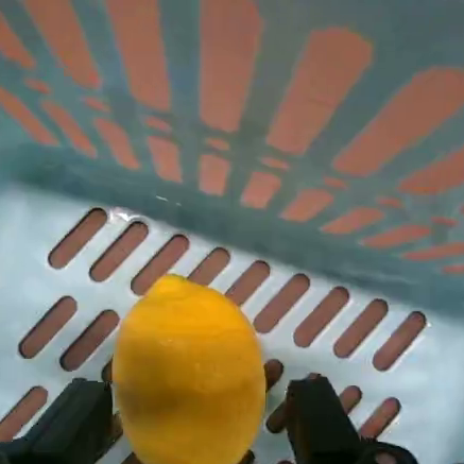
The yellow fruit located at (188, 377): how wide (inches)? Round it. 3
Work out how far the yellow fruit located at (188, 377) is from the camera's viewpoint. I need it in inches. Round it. 6
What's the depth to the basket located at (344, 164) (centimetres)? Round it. 11
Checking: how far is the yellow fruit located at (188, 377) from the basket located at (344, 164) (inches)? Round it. 4
